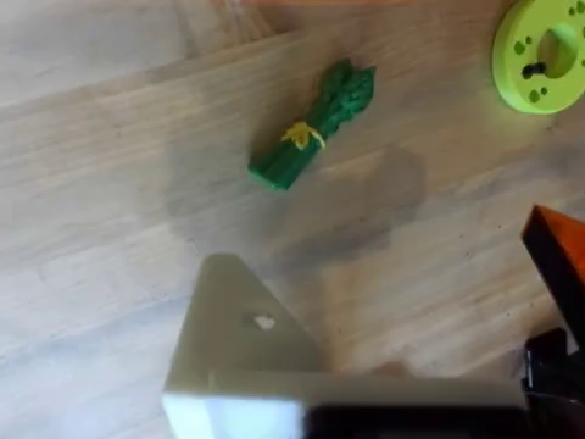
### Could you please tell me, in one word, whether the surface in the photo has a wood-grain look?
Yes

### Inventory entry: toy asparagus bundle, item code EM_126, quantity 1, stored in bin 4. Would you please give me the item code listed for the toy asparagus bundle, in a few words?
The item code is EM_126.

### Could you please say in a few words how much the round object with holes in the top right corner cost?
Sorry, the photo can't show its price.

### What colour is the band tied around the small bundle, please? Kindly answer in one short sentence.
The band around the bundle is yellow.

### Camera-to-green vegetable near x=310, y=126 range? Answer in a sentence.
The distance from the camera to the green vegetable near x=310, y=126 is 30.0cm.

